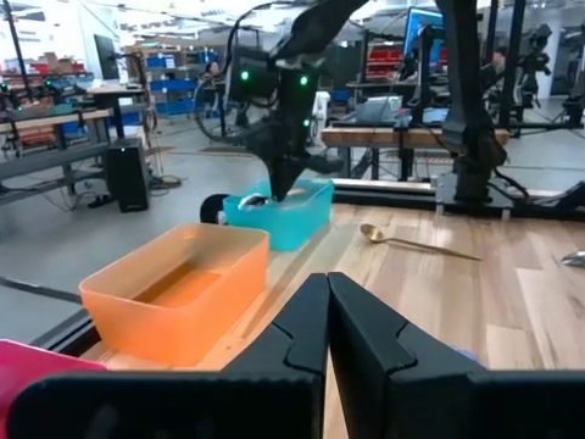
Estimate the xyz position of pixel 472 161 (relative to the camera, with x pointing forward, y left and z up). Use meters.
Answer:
(0.669, -0.305, 0.098)

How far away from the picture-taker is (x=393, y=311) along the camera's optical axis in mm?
79

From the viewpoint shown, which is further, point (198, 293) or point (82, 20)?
point (82, 20)

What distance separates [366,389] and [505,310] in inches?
16.35

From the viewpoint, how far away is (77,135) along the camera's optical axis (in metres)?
4.07

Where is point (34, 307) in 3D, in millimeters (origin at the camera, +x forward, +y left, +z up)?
(2085, 1374, -471)

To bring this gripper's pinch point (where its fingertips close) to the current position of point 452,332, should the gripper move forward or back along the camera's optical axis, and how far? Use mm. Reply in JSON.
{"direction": "forward", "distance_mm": 277}

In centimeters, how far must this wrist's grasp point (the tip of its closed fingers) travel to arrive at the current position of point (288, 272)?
41.5

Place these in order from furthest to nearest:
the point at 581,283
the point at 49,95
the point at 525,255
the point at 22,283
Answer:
1. the point at 49,95
2. the point at 22,283
3. the point at 525,255
4. the point at 581,283

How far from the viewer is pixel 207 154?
17.647 feet

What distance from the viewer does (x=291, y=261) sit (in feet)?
1.81

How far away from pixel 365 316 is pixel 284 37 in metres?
0.53

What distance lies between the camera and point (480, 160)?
0.66 metres

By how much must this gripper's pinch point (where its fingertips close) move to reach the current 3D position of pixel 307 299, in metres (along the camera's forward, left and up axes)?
(-0.024, 0.007, 0.003)

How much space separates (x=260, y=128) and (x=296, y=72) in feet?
0.30

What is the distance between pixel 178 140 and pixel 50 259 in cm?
334.8

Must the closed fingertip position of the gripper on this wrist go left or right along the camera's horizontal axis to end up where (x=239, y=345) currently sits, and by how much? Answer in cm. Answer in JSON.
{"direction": "left", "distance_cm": 6.2}

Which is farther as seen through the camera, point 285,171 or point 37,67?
point 37,67

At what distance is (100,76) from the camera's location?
4.61 m

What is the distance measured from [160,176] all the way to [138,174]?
0.69m

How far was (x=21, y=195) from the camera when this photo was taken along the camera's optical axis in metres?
3.52

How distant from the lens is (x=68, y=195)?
158.14 inches

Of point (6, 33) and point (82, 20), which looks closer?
point (6, 33)

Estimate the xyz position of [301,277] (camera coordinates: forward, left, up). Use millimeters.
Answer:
(509, -12, -75)

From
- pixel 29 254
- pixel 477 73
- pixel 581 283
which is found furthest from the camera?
pixel 29 254

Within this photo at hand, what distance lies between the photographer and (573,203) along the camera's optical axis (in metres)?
0.64
